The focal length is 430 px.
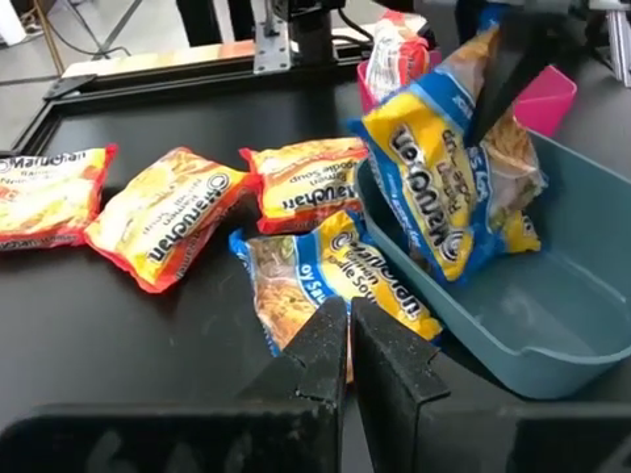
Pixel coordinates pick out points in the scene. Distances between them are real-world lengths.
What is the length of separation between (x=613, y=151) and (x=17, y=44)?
407.8 cm

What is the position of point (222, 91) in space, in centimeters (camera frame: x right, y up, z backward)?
(-12.7, 19.9, -58.2)

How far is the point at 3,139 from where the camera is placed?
2254 mm

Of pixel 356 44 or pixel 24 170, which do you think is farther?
pixel 356 44

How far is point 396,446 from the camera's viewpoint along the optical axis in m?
0.07

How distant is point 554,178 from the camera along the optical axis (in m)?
0.32

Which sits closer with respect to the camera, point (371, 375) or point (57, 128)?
point (371, 375)

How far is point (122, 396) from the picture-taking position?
291 millimetres

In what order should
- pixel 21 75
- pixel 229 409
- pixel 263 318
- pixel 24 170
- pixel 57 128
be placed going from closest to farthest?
pixel 229 409 < pixel 263 318 < pixel 24 170 < pixel 57 128 < pixel 21 75

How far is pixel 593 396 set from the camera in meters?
0.26

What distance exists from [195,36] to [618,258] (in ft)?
3.04

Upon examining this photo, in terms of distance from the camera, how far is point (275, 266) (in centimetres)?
31.4

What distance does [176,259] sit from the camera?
0.35 m

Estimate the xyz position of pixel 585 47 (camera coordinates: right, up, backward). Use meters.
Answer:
(0.358, 0.250, -0.566)

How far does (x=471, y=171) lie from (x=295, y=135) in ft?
0.91

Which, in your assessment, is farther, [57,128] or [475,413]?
[57,128]

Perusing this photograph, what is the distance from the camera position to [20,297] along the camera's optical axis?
362 millimetres

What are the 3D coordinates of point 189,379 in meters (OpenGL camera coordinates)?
(-0.088, -0.100, -0.295)

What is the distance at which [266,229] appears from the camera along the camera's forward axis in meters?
0.35

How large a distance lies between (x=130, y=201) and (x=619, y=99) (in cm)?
54.0

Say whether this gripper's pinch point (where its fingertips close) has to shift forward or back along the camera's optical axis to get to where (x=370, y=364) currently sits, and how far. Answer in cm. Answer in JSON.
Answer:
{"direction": "back", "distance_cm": 2.9}

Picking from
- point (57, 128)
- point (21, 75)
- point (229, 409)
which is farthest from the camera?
point (21, 75)

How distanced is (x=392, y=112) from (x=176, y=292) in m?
0.23

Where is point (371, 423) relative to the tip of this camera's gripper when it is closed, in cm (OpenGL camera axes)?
(0.2, -1.6, 2.8)

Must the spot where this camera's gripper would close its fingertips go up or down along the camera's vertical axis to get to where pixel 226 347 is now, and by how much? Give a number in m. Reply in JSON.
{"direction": "down", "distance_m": 0.061}

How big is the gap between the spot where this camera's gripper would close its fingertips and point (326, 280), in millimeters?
187

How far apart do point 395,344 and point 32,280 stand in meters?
0.40
